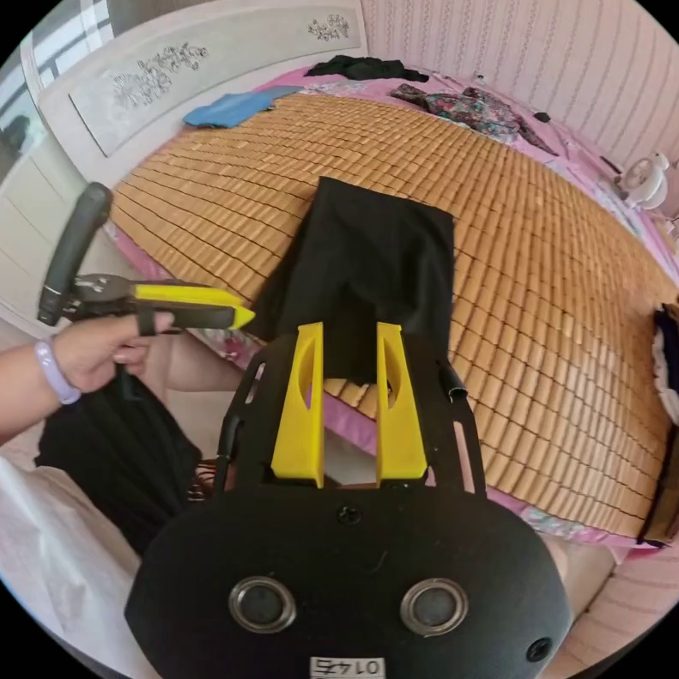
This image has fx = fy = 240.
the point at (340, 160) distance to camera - 0.419 m
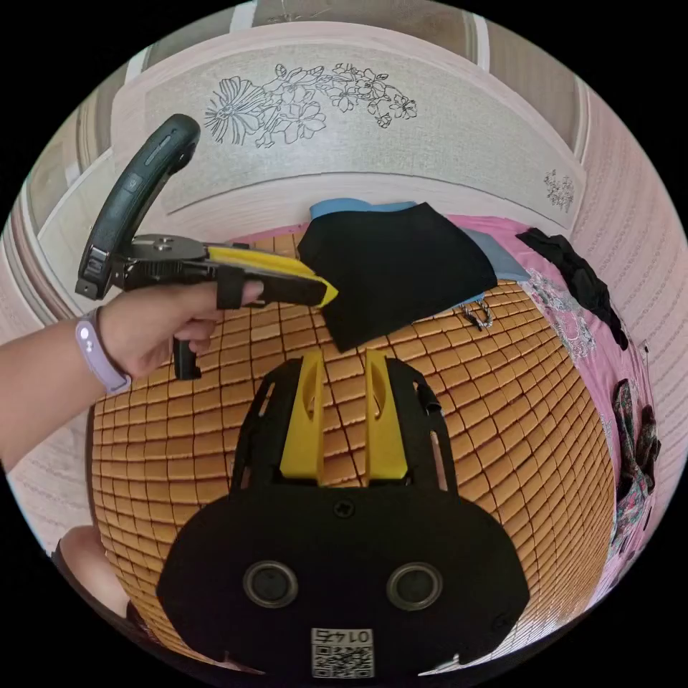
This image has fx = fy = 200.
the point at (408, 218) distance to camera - 0.367 m
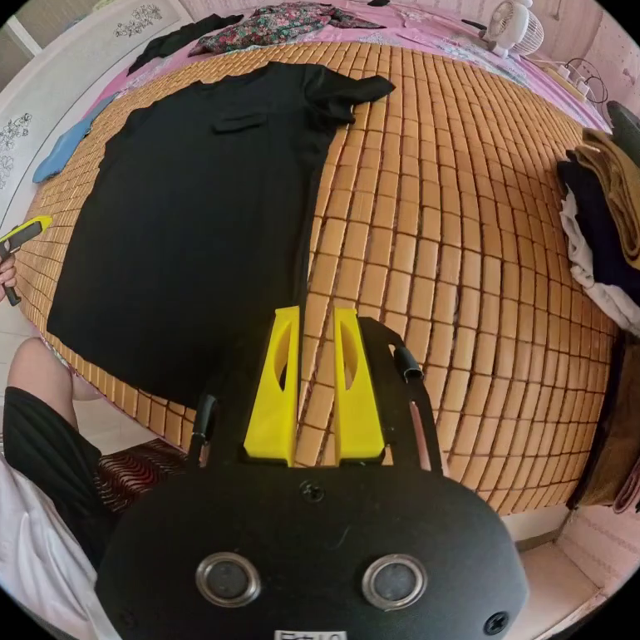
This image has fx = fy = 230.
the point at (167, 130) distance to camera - 0.282 m
